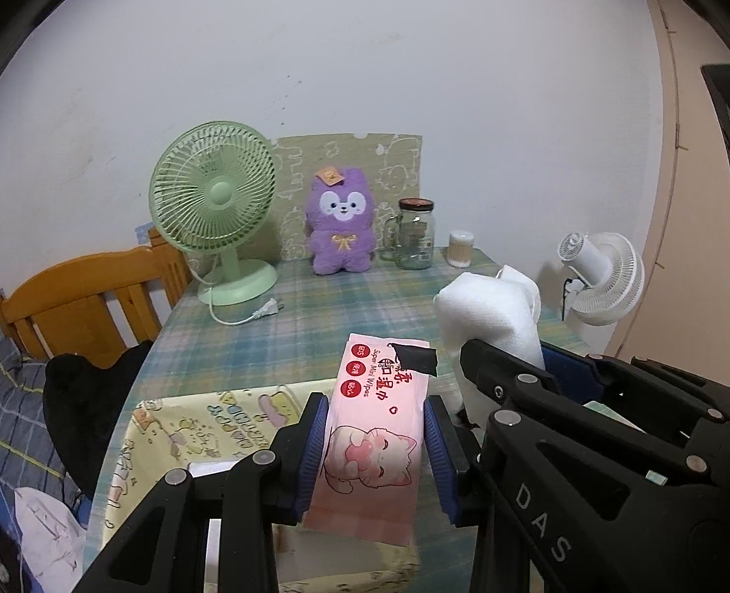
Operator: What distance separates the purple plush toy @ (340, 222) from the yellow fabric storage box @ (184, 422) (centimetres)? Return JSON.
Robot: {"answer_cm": 45.6}
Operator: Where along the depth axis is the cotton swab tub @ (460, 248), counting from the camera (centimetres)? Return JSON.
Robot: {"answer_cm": 62.1}
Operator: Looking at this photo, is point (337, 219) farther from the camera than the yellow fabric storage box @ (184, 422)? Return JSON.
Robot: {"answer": true}
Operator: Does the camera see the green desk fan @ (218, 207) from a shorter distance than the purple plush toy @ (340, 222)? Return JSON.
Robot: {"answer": true}
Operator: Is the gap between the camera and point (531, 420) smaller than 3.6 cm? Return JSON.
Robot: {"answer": false}
